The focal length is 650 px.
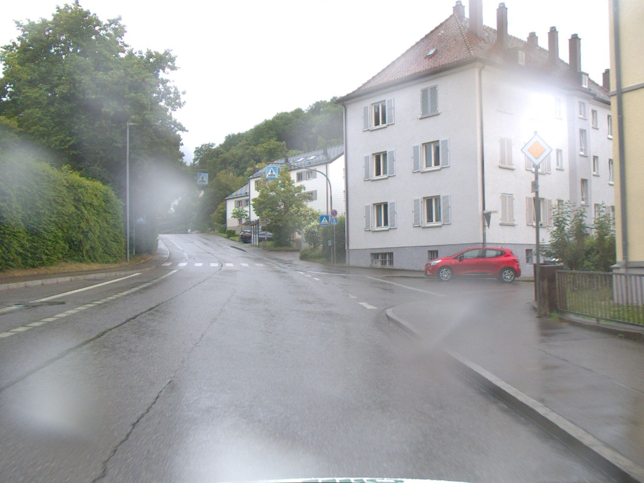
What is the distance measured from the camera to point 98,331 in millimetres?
10700

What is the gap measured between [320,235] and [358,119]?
11.3 m

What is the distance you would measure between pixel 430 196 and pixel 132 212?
2055 centimetres

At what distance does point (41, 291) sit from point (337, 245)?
22716mm

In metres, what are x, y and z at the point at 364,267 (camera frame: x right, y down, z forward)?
(2.35, 1.37, 36.01)

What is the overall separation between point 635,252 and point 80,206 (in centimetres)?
2376

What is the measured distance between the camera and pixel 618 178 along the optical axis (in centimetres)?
1415

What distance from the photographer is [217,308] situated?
14560 mm

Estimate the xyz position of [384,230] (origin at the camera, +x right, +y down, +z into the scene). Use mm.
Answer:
(3495, -618, 36338)

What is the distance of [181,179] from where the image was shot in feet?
142

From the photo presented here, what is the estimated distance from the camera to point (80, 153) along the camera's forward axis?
38.7m

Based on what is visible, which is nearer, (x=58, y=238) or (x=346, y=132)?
(x=58, y=238)

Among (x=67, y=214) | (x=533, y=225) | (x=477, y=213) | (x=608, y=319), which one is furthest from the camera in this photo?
(x=533, y=225)

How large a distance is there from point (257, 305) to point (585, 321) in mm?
7665

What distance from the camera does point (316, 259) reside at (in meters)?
44.5

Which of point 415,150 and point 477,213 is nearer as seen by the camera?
point 477,213

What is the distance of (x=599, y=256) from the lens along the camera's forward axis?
16923 millimetres

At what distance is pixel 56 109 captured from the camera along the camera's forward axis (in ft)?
127

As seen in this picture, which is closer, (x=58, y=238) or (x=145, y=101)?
(x=58, y=238)

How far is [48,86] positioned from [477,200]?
26.4 m

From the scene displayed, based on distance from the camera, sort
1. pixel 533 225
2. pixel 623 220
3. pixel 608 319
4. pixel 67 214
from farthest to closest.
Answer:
pixel 533 225
pixel 67 214
pixel 623 220
pixel 608 319

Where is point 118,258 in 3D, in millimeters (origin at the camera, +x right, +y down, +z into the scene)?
(-11073, 877, 35365)

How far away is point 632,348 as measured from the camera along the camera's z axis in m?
7.94
